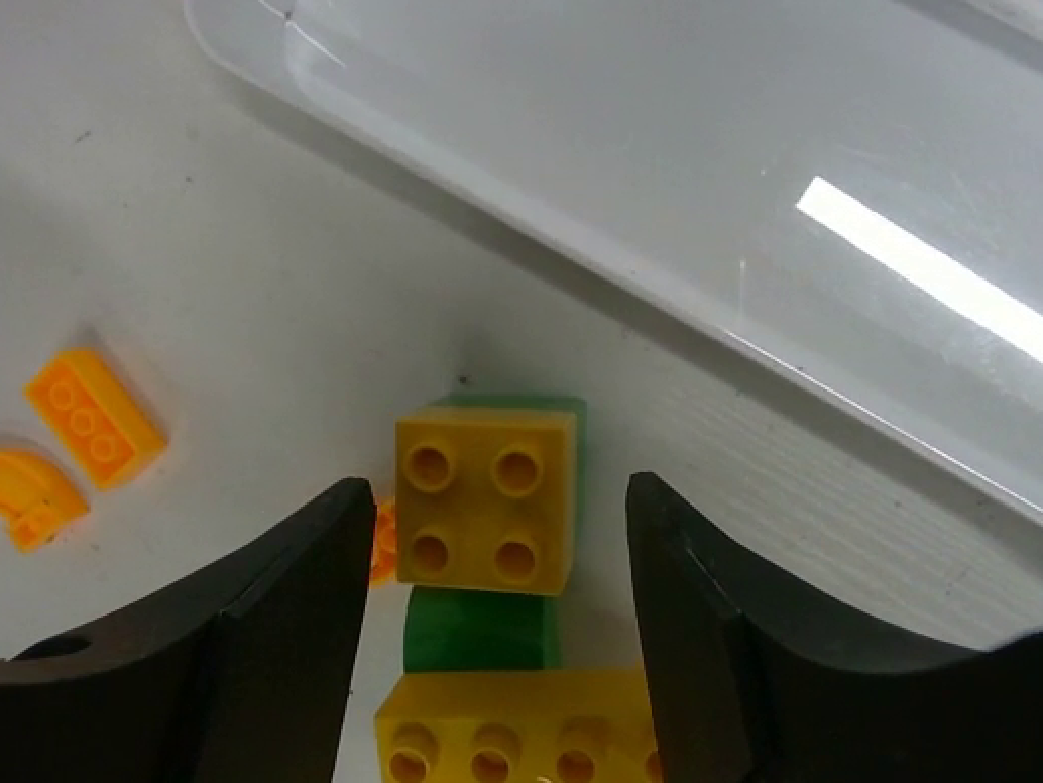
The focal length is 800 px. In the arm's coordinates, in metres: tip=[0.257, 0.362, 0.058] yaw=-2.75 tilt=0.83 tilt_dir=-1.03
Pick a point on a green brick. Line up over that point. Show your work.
Green brick: at (462, 630)
Going straight down, the gripper lands at: (498, 492)
Error right in the image ≈ -0.012 m
Error up in the image ≈ -0.033 m
Image right, in the arm's axes = (cos(yaw), sin(yaw)) = (cos(-2.75), sin(-2.75)) = (-0.924, -0.382)
Image up, in the arm's axes = (-sin(yaw), cos(yaw)) = (0.382, -0.924)
Move = error right × image right + error up × image up = -0.012 × (-0.924, -0.382) + (-0.033) × (0.382, -0.924) = (-0.002, 0.035) m
Goal = tip + move = (0.257, 0.362) + (-0.002, 0.035) = (0.255, 0.397) m
Distance to move = √((-0.002)² + 0.035²) = 0.035 m
Lined up already (within 0.02 m)? 0.035 ≥ 0.02, so no
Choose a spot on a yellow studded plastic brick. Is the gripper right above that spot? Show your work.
Yellow studded plastic brick: at (485, 473)
Going straight down, the gripper lands at: (498, 492)
Error right in the image ≈ -0.001 m
Error up in the image ≈ 0.005 m
Image right, in the arm's axes = (cos(yaw), sin(yaw)) = (cos(-2.75), sin(-2.75)) = (-0.924, -0.382)
Image up, in the arm's axes = (-sin(yaw), cos(yaw)) = (0.382, -0.924)
Move = error right × image right + error up × image up = -0.001 × (-0.924, -0.382) + 0.005 × (0.382, -0.924) = (0.003, -0.004) m
Goal = tip + move = (0.257, 0.362) + (0.003, -0.004) = (0.260, 0.358) m
Distance to move = √(0.003² + (-0.004)²) = 0.005 m
Lined up (within 0.02 m)? 0.005 < 0.02, so yes
